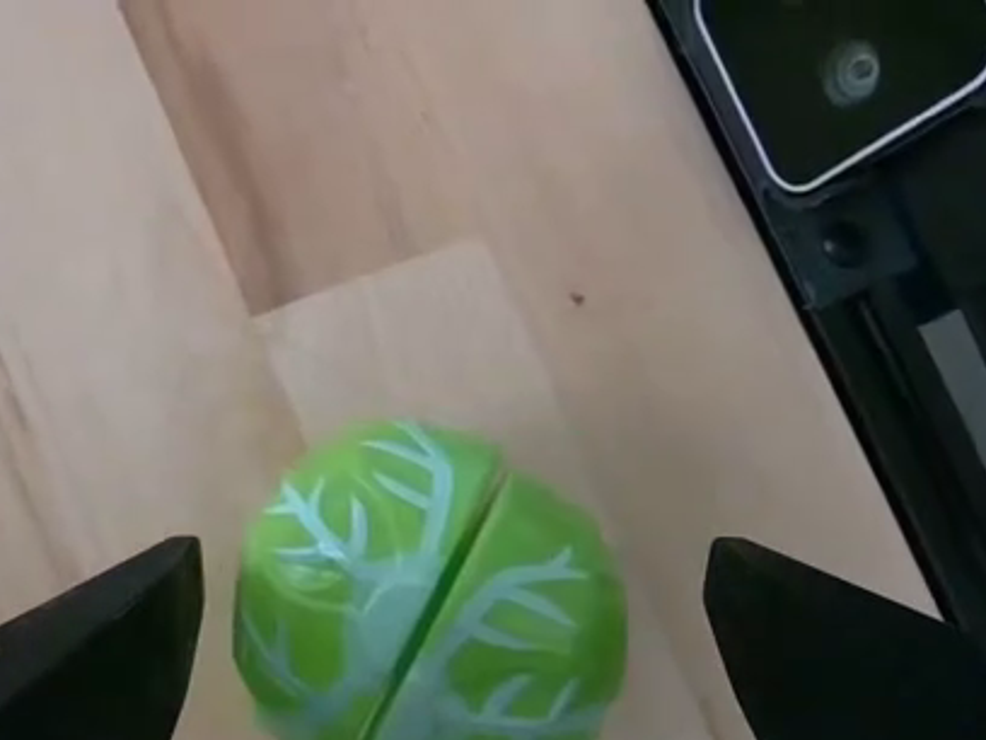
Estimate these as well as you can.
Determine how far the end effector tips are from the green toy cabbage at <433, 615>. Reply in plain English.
Looks like 20 mm.
